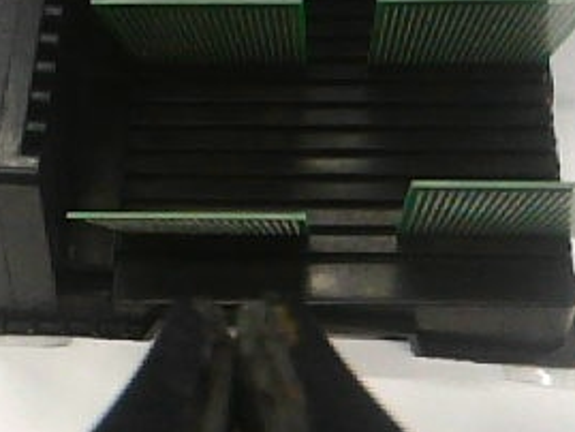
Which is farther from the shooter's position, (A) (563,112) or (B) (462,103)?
(A) (563,112)

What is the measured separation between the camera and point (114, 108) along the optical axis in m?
0.354

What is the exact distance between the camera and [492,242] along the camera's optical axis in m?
0.331

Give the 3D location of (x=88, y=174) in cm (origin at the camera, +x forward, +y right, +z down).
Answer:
(33.9, -6.5, -1.4)

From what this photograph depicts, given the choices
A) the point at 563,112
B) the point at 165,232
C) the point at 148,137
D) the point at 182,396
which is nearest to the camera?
the point at 182,396

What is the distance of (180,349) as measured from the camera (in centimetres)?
11.0

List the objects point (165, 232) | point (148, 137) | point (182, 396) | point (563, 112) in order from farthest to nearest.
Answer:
point (563, 112) → point (148, 137) → point (165, 232) → point (182, 396)

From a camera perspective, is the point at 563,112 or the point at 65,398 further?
the point at 563,112

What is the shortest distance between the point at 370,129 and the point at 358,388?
25.5cm

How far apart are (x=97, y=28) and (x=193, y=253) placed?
0.082 meters

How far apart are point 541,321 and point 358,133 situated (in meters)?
0.083

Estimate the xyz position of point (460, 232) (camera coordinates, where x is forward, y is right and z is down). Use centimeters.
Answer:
(32.7, 5.3, 0.5)

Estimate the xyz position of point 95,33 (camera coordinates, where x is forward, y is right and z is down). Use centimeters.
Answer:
(33.9, -6.3, -6.0)

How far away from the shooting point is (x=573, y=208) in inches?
11.38

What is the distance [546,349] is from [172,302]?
0.397ft

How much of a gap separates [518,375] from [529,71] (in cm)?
10.1

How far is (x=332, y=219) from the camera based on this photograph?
1.099ft

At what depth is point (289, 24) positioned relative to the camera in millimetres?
311

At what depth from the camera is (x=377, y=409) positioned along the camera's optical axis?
9.7 cm

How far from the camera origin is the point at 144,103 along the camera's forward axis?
1.166 ft

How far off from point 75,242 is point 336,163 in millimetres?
88

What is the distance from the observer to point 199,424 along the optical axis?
0.095 metres

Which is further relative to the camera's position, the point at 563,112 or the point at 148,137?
the point at 563,112
